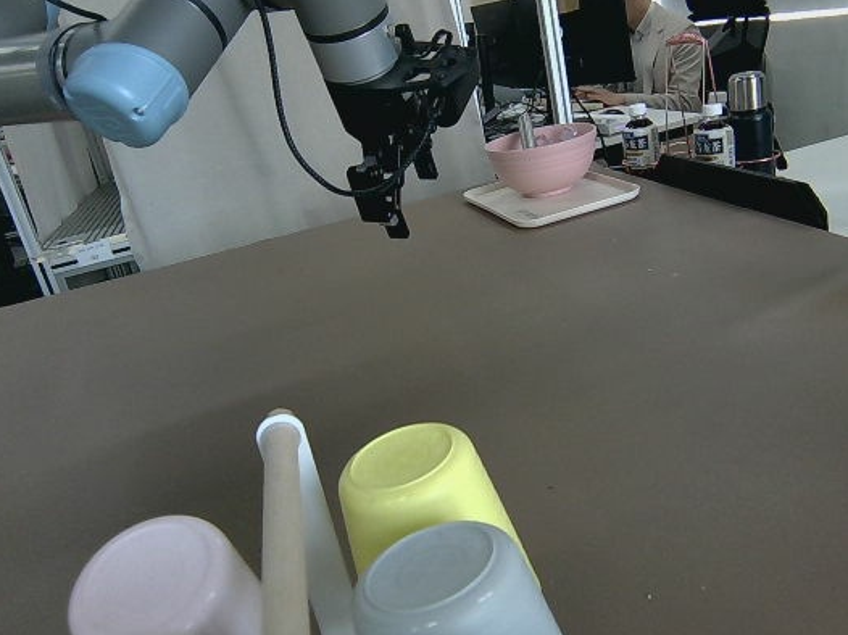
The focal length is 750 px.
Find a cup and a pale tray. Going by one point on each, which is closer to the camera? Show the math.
Cup: at (450, 595), depth ≈ 22.3 cm
Pale tray: at (597, 192), depth ≈ 123.9 cm
Comparison: 22.3 < 123.9
Closer to the camera: cup
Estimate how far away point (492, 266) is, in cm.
100.6
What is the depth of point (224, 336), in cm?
94.5
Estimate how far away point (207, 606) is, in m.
0.257
